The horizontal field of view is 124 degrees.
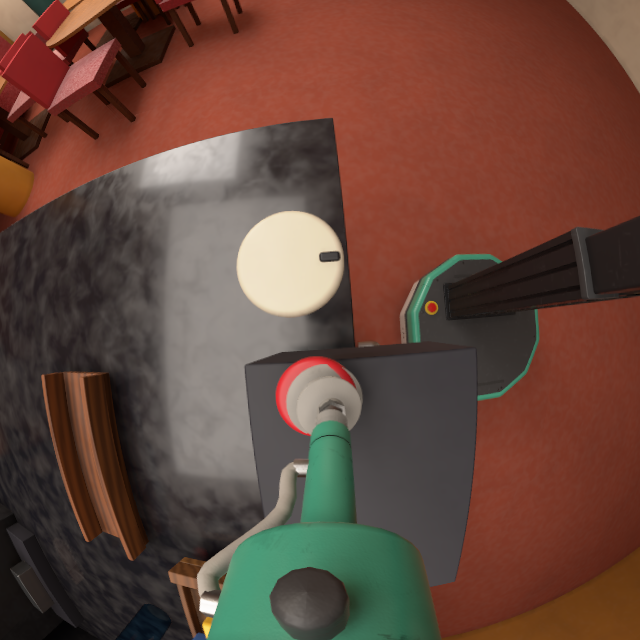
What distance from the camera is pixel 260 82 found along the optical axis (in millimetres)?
1331

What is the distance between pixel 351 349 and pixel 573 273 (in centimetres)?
38.9

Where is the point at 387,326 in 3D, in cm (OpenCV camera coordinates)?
(28.5, 2.7, 123.2)

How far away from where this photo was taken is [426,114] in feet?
4.097

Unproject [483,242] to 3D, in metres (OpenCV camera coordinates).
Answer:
(0.763, -0.362, 1.208)

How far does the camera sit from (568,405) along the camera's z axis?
113.6cm

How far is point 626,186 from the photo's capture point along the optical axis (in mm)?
1119

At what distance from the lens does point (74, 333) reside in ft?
1.114

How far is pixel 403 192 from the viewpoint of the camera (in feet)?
4.086

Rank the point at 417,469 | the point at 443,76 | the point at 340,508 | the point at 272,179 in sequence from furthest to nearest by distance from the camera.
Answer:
the point at 443,76
the point at 272,179
the point at 417,469
the point at 340,508

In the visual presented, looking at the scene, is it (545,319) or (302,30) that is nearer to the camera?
(545,319)

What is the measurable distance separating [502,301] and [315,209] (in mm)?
522

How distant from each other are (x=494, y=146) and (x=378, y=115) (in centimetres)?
65.2

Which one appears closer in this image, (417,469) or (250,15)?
(417,469)

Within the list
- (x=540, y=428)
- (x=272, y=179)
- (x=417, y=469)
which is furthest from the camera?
(x=540, y=428)

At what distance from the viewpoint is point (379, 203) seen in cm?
125.2

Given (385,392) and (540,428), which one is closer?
(385,392)

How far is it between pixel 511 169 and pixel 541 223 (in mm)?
327

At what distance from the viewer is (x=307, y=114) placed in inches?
51.09

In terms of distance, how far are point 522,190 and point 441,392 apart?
158.4cm

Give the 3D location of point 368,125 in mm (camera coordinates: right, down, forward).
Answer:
(247, -989, 1270)

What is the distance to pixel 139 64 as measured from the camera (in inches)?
54.51

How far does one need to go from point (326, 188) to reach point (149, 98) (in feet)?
6.941
